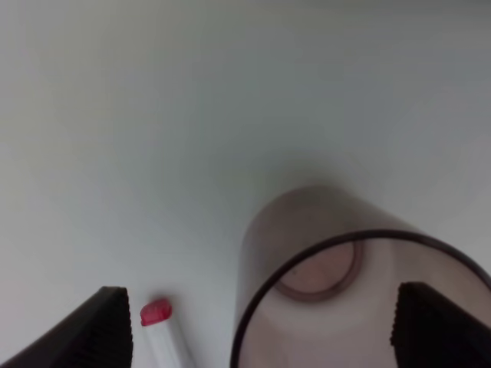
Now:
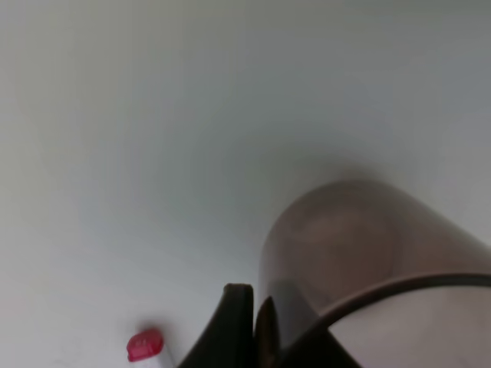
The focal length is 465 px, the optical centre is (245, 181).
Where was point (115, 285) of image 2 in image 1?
[130, 259]
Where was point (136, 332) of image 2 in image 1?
[148, 301]
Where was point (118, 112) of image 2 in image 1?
[135, 109]
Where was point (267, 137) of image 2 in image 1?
[261, 131]
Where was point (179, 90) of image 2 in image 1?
[186, 91]
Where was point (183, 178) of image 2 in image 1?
[190, 166]
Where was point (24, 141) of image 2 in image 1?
[55, 134]
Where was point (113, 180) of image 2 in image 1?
[129, 168]
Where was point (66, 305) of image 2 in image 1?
[87, 277]
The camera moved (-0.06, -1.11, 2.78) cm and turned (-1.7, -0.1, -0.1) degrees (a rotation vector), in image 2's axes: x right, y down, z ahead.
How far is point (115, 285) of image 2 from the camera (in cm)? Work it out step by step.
Same point in image 1: (130, 259)
Lens distortion: small
Without the rotation = (130, 259) rotated by (1.7, 0.1, 0.1) degrees = (131, 245)
Parallax in y = 245 − 285 = -40 px
Pixels from centre = 245 − 181 = 64 px
Depth = (focal length × move down − pixels from centre × move ahead) ÷ parallax = (465 × (-1.11) − 64 × 2.78) ÷ (-40) = (-516.15 − 177.92) ÷ (-40) = -694.07 ÷ (-40) = 17.4 cm
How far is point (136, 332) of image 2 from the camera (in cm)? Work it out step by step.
Same point in image 1: (148, 301)
Lens distortion: small
Without the rotation = (148, 301) rotated by (1.7, 0.1, 0.1) degrees = (149, 286)
Parallax in y = 286 − 332 = -46 px
Pixels from centre = 286 − 181 = 105 px
Depth = (focal length × move down − pixels from centre × move ahead) ÷ parallax = (465 × (-1.11) − 105 × 2.78) ÷ (-46) = (-516.15 − 291.9) ÷ (-46) = -808.05 ÷ (-46) = 17.6 cm
